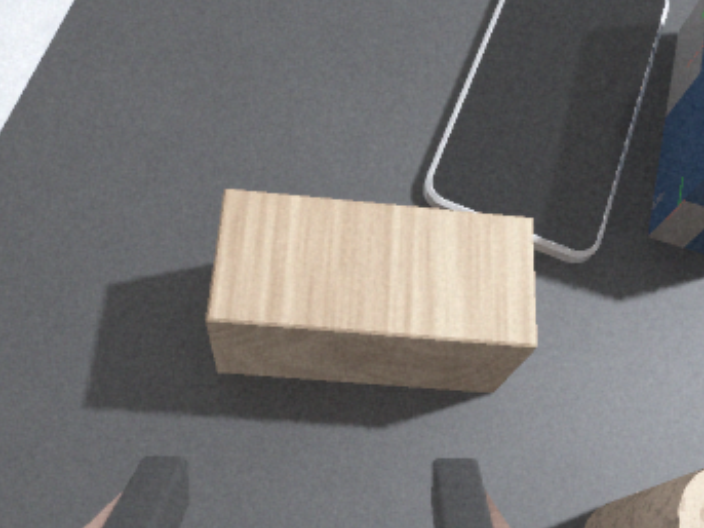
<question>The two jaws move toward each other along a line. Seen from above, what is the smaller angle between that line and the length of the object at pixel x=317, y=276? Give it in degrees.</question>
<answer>Approximately 2 deg.</answer>
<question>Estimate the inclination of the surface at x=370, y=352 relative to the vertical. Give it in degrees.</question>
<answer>Approximately 0 deg.</answer>
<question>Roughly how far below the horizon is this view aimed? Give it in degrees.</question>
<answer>Approximately 66 deg.</answer>
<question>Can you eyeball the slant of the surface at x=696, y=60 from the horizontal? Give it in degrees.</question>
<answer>Approximately 90 deg.</answer>
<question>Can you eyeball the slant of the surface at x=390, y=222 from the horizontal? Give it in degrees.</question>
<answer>Approximately 0 deg.</answer>
